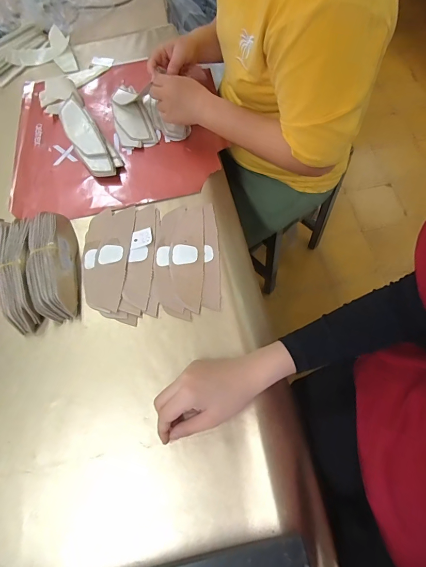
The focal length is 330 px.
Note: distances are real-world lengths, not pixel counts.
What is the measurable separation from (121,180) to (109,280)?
20.3 centimetres

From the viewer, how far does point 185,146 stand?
58.5 centimetres

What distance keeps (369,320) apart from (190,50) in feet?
1.775

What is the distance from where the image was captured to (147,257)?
0.505m

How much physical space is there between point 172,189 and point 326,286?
815mm

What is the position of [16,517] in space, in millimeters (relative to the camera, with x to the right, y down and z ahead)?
(-223, 263, 403)

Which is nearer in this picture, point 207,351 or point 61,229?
point 207,351

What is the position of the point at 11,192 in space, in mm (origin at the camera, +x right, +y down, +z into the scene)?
(-359, -166, 577)

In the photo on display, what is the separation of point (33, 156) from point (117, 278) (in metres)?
0.325

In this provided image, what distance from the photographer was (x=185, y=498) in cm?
40.1

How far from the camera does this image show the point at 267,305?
1.146m

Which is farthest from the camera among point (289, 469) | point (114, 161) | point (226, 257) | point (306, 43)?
point (114, 161)

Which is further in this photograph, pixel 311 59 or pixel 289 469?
pixel 289 469

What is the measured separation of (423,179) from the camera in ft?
4.625

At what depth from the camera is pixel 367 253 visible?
1215 mm

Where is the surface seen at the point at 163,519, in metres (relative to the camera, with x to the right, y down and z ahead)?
(-0.056, 0.263, 0.396)

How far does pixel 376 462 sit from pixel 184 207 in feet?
1.420

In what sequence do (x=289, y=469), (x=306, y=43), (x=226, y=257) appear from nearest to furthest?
(x=306, y=43) < (x=289, y=469) < (x=226, y=257)

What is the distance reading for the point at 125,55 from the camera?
726mm

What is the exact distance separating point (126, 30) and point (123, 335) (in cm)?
74.2

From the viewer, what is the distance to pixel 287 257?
48.31 inches

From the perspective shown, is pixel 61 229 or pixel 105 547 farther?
pixel 61 229

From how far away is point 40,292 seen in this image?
1.530ft
